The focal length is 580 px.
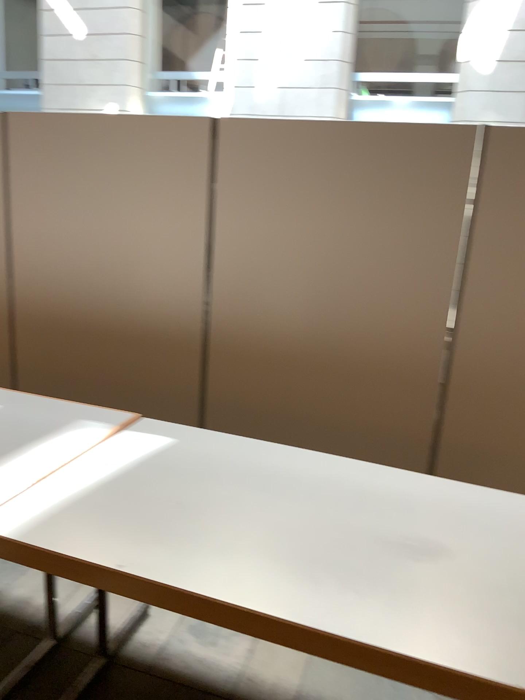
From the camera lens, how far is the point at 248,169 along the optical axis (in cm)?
282

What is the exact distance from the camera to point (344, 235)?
9.03 ft

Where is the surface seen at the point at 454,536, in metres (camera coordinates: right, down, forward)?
(0.51, 0.51, 1.54)

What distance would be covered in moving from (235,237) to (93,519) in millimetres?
1739

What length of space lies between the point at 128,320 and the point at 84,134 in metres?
1.00

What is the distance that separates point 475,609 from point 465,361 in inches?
62.9

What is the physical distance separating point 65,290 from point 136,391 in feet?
2.29

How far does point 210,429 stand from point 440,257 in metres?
1.48

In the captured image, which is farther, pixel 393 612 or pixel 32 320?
pixel 32 320

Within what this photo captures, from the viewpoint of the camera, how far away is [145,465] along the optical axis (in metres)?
1.84

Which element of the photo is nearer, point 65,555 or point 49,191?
point 65,555

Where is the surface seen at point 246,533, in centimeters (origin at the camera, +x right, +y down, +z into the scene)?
(-4, 49, 150)

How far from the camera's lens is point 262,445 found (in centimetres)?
206

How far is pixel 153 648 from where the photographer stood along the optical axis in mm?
2064

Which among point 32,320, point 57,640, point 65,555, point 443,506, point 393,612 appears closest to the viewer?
point 393,612

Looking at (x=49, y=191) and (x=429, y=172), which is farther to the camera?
(x=49, y=191)

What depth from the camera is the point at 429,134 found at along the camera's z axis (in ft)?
8.36

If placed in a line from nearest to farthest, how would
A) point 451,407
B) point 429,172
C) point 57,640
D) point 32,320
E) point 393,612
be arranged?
point 393,612 → point 57,640 → point 429,172 → point 451,407 → point 32,320

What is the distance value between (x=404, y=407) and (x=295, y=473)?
45.6 inches

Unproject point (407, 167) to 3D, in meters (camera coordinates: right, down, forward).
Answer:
(0.65, -0.79, 2.60)

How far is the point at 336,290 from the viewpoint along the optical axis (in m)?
2.82

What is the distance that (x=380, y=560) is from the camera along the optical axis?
1409 mm

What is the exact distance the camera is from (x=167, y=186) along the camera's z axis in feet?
9.72
